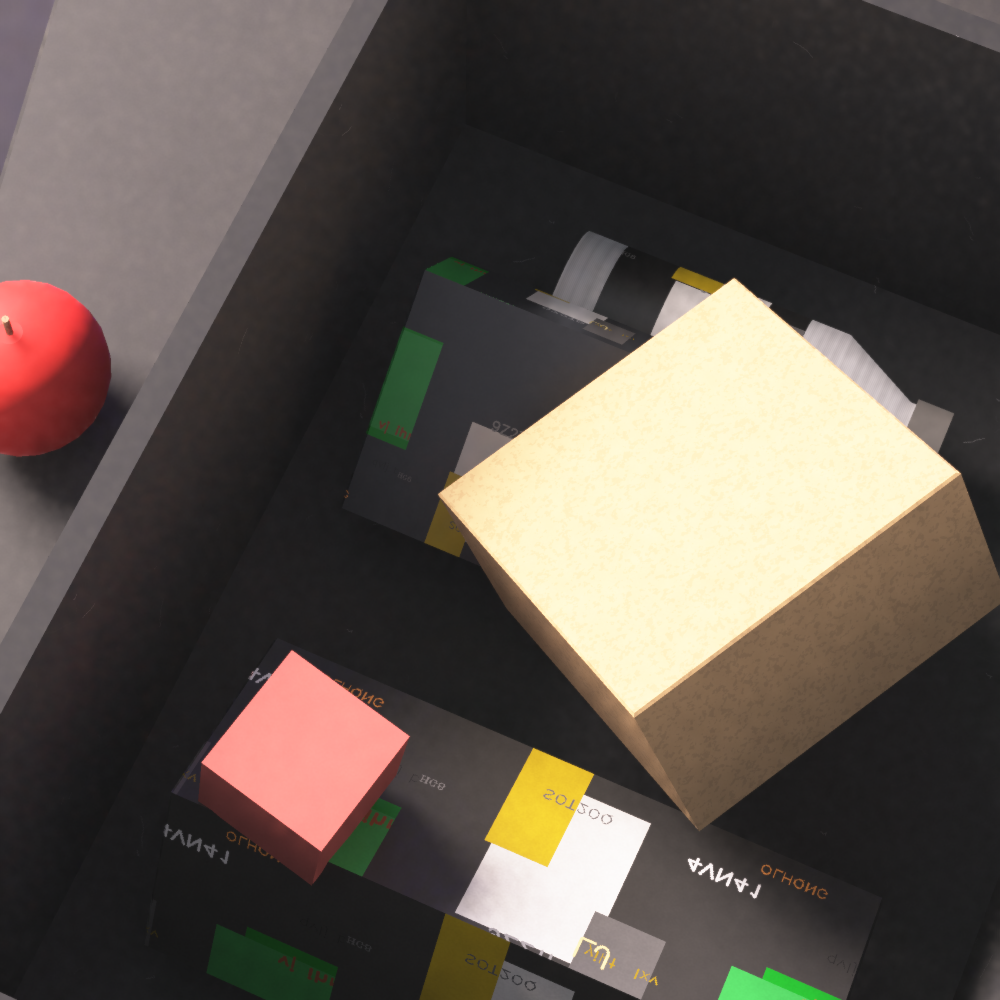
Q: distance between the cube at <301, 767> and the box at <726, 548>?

13.6 cm

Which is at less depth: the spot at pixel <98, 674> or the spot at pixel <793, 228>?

The spot at pixel <98, 674>

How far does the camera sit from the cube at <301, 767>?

73.9 cm

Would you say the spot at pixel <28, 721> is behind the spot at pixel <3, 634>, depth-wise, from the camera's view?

No

